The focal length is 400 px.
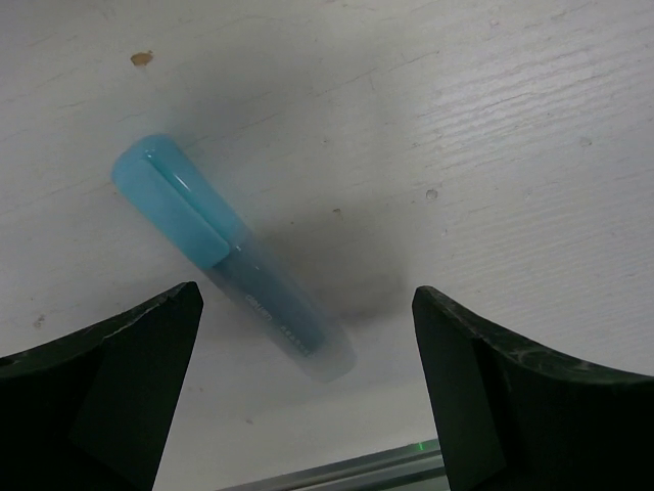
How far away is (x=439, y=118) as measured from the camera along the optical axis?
0.13 m

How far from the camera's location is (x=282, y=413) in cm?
19.6

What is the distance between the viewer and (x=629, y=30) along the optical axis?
0.12 meters

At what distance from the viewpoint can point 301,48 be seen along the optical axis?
12.2 centimetres

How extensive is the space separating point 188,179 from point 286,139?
0.115 ft

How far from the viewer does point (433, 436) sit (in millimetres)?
205

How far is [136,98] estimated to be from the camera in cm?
12.8

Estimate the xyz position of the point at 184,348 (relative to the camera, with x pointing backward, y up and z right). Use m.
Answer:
(-0.135, -0.033, -0.046)

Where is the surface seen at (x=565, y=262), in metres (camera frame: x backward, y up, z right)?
(-0.158, -0.005, 0.098)

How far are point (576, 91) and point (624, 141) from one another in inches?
1.05

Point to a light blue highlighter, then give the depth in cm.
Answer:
(220, 251), 13.8 cm

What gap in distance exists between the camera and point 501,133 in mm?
134

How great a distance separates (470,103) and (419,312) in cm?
7.2

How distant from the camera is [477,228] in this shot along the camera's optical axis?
0.15m

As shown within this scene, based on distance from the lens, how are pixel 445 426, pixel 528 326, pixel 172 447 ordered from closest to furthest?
pixel 445 426
pixel 528 326
pixel 172 447

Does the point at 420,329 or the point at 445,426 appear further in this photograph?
the point at 420,329

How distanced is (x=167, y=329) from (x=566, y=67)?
0.15m

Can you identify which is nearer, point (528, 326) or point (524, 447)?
point (524, 447)
